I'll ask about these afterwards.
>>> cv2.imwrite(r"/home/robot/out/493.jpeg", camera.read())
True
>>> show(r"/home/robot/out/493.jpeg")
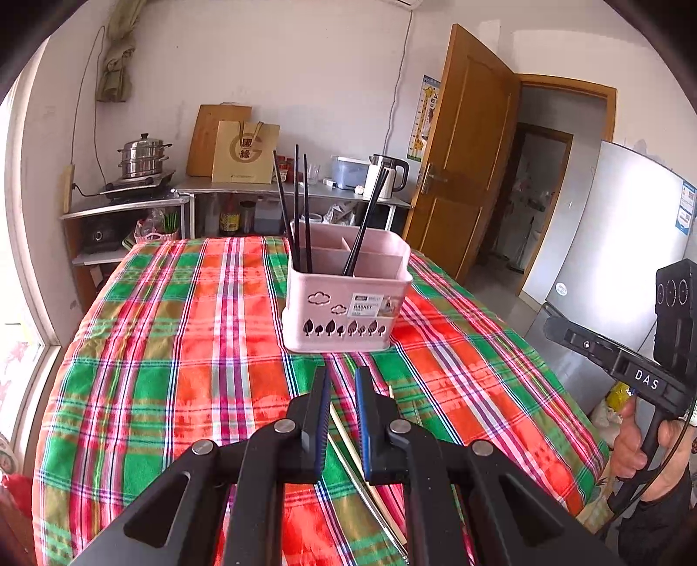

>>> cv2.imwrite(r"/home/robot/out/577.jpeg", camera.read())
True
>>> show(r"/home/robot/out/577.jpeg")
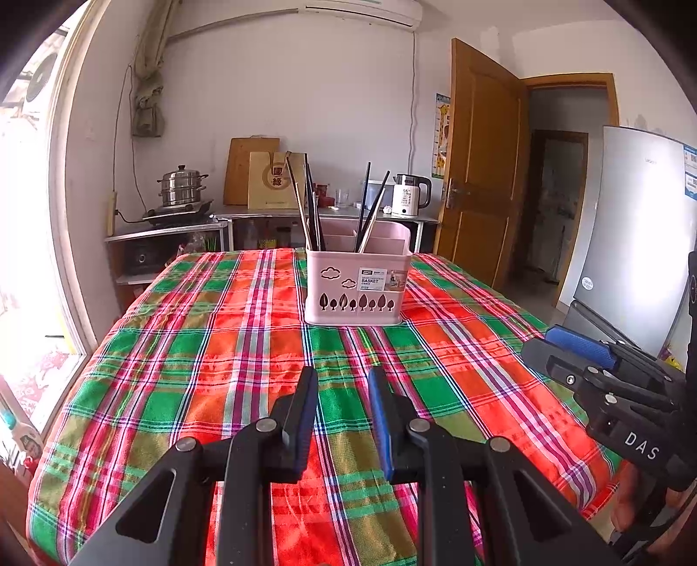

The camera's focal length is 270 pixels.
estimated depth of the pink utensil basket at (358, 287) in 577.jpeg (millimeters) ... 370
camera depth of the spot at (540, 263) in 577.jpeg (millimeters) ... 3029
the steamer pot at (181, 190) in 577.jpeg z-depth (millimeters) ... 1117
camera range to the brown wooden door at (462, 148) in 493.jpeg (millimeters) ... 1279
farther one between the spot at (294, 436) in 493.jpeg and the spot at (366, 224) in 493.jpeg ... spot at (366, 224) in 493.jpeg
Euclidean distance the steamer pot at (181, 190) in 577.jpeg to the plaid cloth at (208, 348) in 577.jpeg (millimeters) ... 1250
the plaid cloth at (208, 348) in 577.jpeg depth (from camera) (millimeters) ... 307
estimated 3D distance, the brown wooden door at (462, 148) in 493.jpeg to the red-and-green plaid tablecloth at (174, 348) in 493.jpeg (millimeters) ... 1665
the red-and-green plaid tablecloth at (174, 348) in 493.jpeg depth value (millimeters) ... 277
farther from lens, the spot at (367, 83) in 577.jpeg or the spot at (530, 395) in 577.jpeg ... spot at (367, 83) in 577.jpeg
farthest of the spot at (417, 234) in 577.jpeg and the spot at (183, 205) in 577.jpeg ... spot at (417, 234) in 577.jpeg
